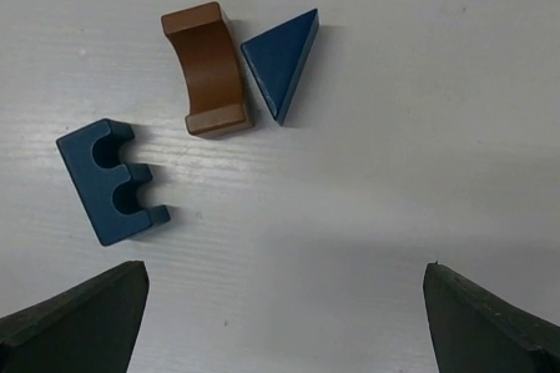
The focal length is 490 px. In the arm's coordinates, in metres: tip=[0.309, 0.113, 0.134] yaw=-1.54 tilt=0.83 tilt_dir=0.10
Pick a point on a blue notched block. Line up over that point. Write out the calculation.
Blue notched block: pixel (106, 184)
Going straight down, the gripper lands at: (308, 237)
Error right in the picture ≈ -0.098 m
Error up in the picture ≈ 0.028 m
Picture right, in the arm's axes = (cos(yaw), sin(yaw)) = (cos(-1.54), sin(-1.54)) = (0.031, -1.000)
Picture up, in the arm's axes = (-sin(yaw), cos(yaw)) = (1.000, 0.031)
Move = error right * picture right + error up * picture up = -0.098 * (0.031, -1.000) + 0.028 * (1.000, 0.031) = (0.025, 0.099) m
Target = tip + move = (0.309, 0.113) + (0.025, 0.099) = (0.334, 0.212) m
Distance to move = sqrt(0.025^2 + 0.099^2) = 0.102 m
Lined up to begin with (within 0.02 m)? 0.102 >= 0.02, so no
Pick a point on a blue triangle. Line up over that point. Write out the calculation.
Blue triangle: pixel (275, 54)
Going straight down, the gripper lands at: (308, 237)
Error right in the picture ≈ -0.014 m
Error up in the picture ≈ 0.090 m
Picture right, in the arm's axes = (cos(yaw), sin(yaw)) = (cos(-1.54), sin(-1.54)) = (0.031, -1.000)
Picture up, in the arm's axes = (-sin(yaw), cos(yaw)) = (1.000, 0.031)
Move = error right * picture right + error up * picture up = -0.014 * (0.031, -1.000) + 0.090 * (1.000, 0.031) = (0.090, 0.017) m
Target = tip + move = (0.309, 0.113) + (0.090, 0.017) = (0.399, 0.130) m
Distance to move = sqrt(0.090^2 + 0.017^2) = 0.092 m
Lined up to begin with (within 0.02 m)? 0.092 >= 0.02, so no
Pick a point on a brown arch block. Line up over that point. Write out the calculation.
Brown arch block: pixel (197, 31)
Going straight down, the gripper lands at: (308, 237)
Error right in the picture ≈ -0.052 m
Error up in the picture ≈ 0.103 m
Picture right, in the arm's axes = (cos(yaw), sin(yaw)) = (cos(-1.54), sin(-1.54)) = (0.031, -1.000)
Picture up, in the arm's axes = (-sin(yaw), cos(yaw)) = (1.000, 0.031)
Move = error right * picture right + error up * picture up = -0.052 * (0.031, -1.000) + 0.103 * (1.000, 0.031) = (0.101, 0.055) m
Target = tip + move = (0.309, 0.113) + (0.101, 0.055) = (0.410, 0.168) m
Distance to move = sqrt(0.101^2 + 0.055^2) = 0.115 m
Lined up to begin with (within 0.02 m)? 0.115 >= 0.02, so no
